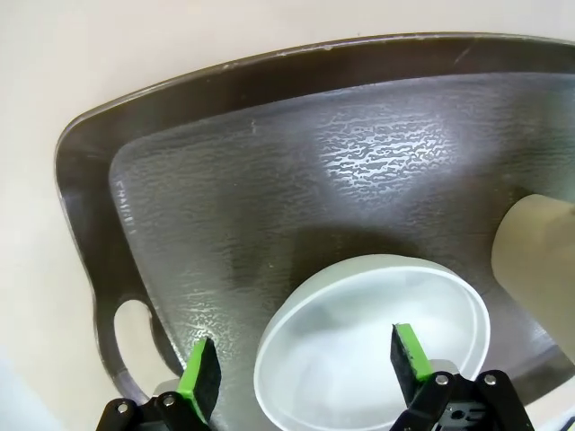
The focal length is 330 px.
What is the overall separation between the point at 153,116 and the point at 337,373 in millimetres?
172

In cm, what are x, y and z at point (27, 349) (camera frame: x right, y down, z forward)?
(-18.1, 9.1, 16.8)

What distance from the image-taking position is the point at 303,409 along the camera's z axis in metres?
0.18

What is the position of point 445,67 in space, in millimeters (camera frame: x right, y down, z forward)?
(85, -81, 143)

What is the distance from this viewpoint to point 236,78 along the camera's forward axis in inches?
5.32

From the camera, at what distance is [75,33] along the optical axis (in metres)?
0.12

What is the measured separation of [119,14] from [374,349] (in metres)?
0.23

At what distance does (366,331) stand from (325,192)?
0.08 metres

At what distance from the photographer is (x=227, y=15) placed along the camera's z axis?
0.419 ft

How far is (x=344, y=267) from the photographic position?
6.33 inches

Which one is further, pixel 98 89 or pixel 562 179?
pixel 562 179

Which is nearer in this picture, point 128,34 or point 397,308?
point 128,34

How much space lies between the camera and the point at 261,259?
16.6 centimetres

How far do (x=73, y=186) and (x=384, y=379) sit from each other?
0.21 meters

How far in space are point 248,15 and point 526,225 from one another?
0.603 feet

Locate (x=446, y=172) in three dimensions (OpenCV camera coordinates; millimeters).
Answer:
(89, -27, 161)

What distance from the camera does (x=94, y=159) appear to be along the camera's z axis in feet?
0.46

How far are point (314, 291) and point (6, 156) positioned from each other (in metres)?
0.18

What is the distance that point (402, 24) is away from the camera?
13.5 centimetres

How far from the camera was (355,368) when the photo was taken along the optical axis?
0.586 feet

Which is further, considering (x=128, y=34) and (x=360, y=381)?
(x=360, y=381)
